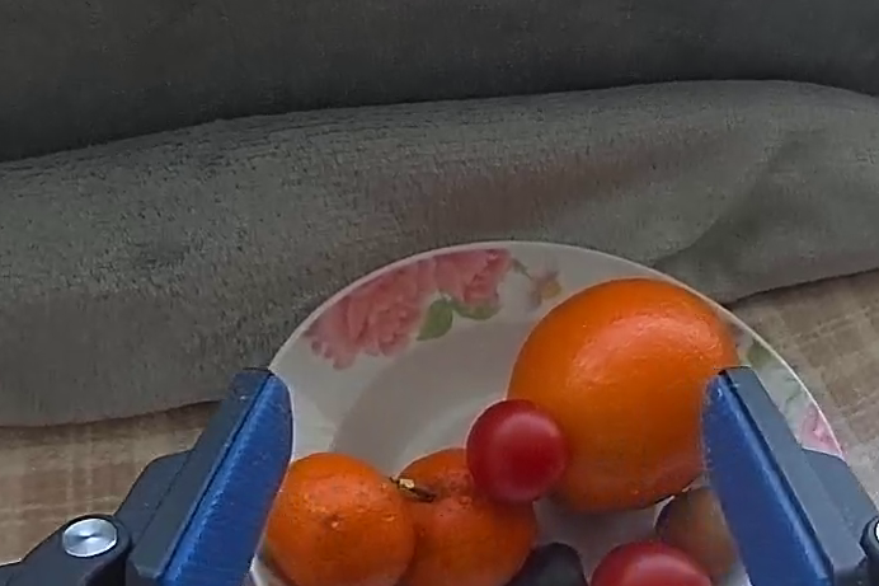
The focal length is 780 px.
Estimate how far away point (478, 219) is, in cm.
26.0
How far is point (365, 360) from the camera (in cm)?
23.1
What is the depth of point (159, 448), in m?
0.216
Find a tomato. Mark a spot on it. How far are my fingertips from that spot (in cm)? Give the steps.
Where the fingertips would meet: at (496, 383), depth ≈ 13.1 cm
Tomato: at (516, 449), depth ≈ 17.6 cm
Forward = object depth - fingertip depth = 17.6 - 13.1 = 4.5 cm
Right of the fingertips ≈ 0.4 cm
Down from the fingertips ≈ 2.9 cm
Total distance = √(forward² + right² + down²) = √(4.5² + 0.4² + 2.9²) = 5.4 cm
